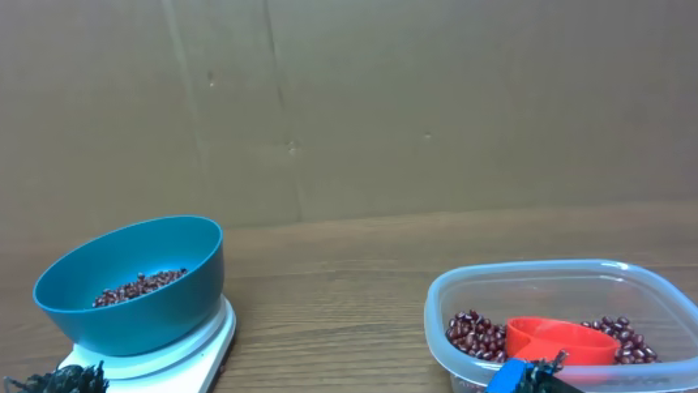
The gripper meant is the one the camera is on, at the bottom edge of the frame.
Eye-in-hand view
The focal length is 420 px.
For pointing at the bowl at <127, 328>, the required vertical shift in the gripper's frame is down.
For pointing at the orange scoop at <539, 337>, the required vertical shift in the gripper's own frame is down.
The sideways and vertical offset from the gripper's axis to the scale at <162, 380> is 12.3 cm to the left and 18.2 cm down.
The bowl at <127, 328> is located 27.6 cm from the end effector's fingertips.
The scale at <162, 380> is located 29.1 cm from the end effector's fingertips.
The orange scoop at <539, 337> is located 23.6 cm from the end effector's fingertips.
